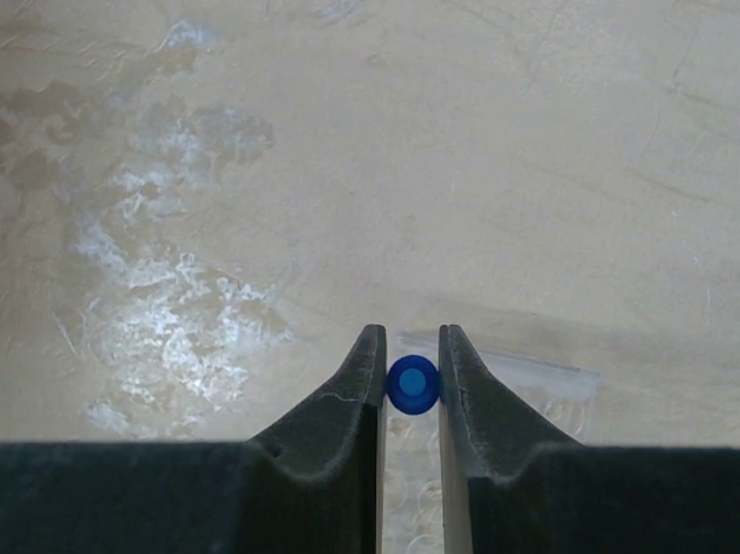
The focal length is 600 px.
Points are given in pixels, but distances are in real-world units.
Please give distance of pixel (122, 148) from pixel (267, 195). Roughly is fine.

0.07 m

Any idea how far pixel (311, 224) is from pixel (519, 286)? Roughly is fine.

0.09 m

What's the range from the camera to pixel (311, 224)? Roughly is fine.

0.26 m

